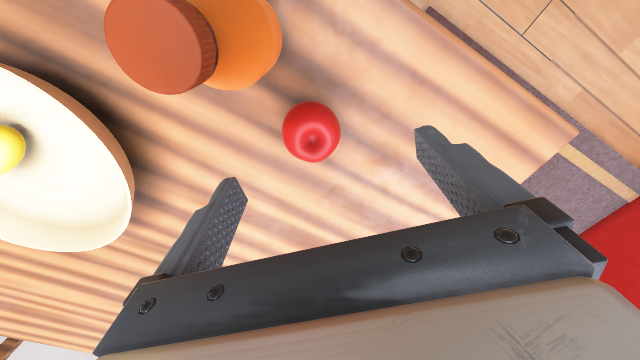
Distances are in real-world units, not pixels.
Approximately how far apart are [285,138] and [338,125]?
4.8 cm

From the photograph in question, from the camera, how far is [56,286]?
395 millimetres

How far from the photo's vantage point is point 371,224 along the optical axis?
1.085 ft

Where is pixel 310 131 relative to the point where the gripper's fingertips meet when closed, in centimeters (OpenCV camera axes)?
(-1.1, -3.3, 5.5)

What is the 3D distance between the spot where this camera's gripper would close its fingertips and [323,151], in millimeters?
65

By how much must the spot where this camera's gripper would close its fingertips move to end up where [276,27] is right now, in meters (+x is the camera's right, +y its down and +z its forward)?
(-0.035, -0.106, 0.031)

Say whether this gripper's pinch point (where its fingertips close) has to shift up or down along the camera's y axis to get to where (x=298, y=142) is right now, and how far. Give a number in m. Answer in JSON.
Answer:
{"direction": "up", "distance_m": 0.024}

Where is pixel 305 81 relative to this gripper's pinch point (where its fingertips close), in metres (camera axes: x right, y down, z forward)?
(-0.016, -0.086, 0.081)

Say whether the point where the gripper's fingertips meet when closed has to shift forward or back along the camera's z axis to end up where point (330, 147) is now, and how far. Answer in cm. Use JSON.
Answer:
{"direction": "forward", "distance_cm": 6.2}

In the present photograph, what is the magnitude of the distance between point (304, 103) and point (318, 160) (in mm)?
51

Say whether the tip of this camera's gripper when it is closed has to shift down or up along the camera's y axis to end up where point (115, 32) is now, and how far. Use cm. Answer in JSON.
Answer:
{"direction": "up", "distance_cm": 4.7}

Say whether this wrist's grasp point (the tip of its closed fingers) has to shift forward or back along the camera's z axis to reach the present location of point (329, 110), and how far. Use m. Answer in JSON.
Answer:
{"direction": "forward", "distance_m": 0.060}

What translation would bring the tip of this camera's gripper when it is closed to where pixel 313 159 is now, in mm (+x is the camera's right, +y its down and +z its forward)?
(-8, -10, 66)

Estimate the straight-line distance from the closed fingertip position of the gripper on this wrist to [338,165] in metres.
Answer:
0.131

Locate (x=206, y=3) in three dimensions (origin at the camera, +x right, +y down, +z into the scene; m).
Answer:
(-0.055, -0.085, 0.118)

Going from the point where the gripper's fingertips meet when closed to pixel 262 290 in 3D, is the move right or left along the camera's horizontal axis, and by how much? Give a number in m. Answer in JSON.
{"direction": "left", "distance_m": 0.017}

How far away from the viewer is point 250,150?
0.271 m

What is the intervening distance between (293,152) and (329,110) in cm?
4.8

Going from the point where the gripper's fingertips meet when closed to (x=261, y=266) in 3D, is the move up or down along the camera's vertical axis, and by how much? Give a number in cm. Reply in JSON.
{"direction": "down", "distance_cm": 3.2}

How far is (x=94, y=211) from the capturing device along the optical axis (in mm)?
293
